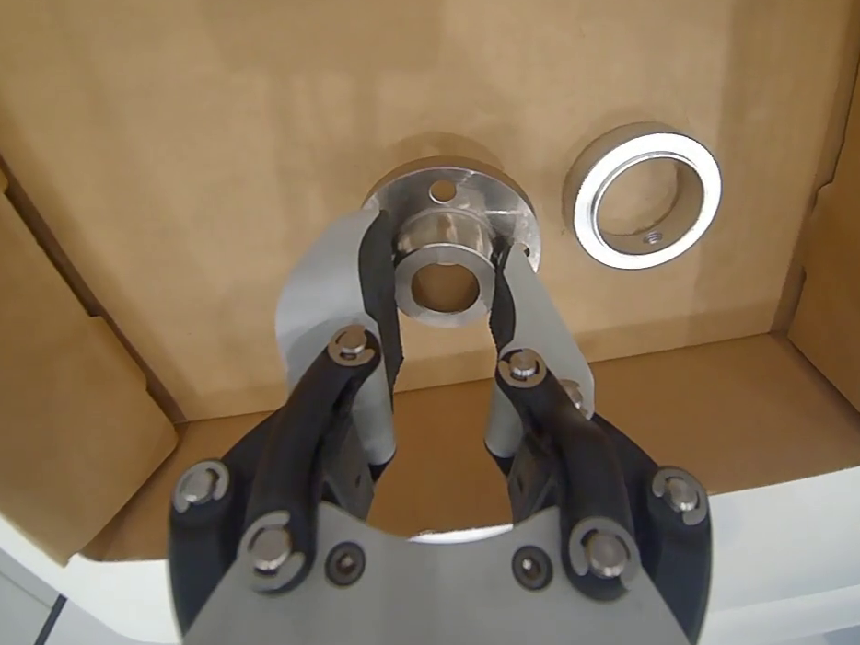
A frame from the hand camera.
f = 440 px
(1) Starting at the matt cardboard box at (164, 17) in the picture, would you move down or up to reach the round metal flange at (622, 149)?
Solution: down
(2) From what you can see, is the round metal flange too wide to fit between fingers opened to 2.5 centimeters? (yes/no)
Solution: yes
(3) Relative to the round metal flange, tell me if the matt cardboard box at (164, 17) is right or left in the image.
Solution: left
